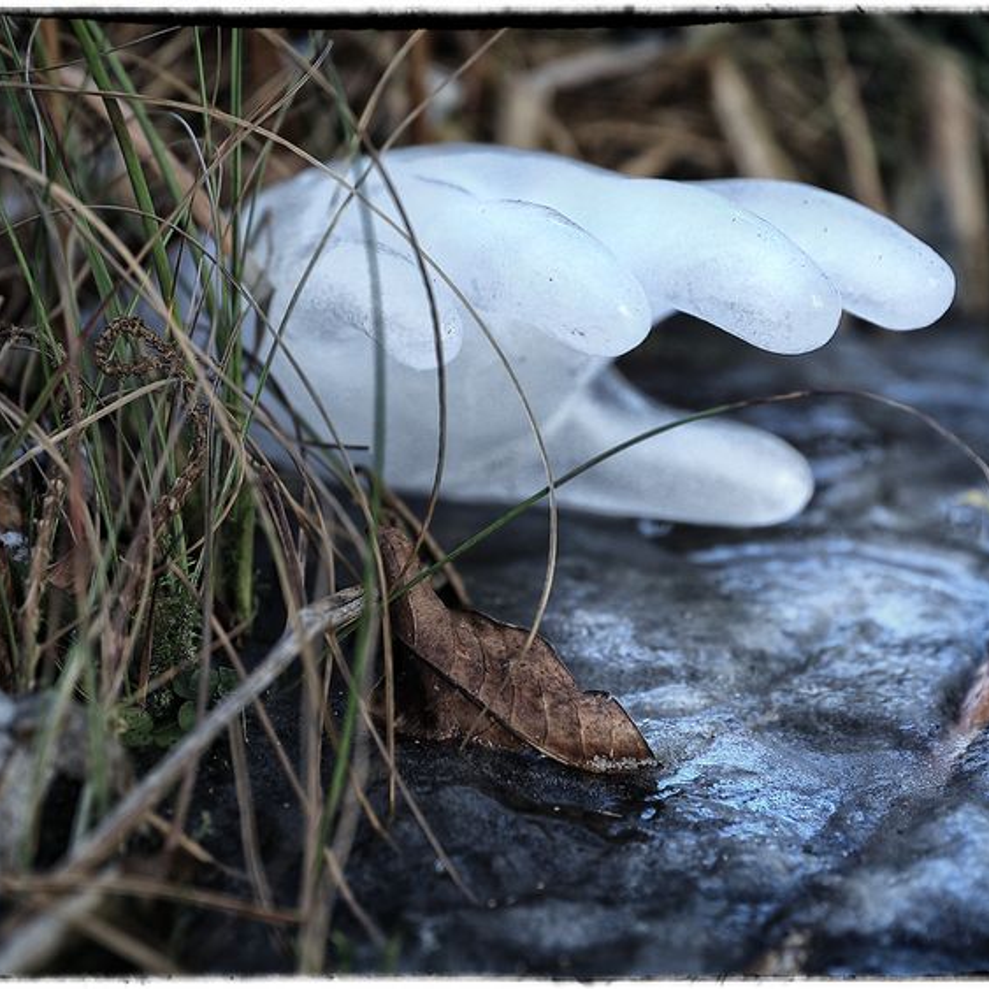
So how far away from us is the ice hand sculpture in this picture? I need it in cm. Just the number.
54.6
Work out how far the curled dead leaf at (x=498, y=684) is from the camera's viewpoint. I need it in cm. Just the number.
53.4
How far is the spot at (x=814, y=705) from me, looking through this camera? I need it in cm. Just the number.
56.4
Estimate the real-world distance between the curled dead leaf at (x=498, y=684) and the spot at (x=754, y=784). I need it in cm. Just the number.
6.5
Quick one: depth of the spot at (x=838, y=794)? I need it in cm. Just the number.
52.0
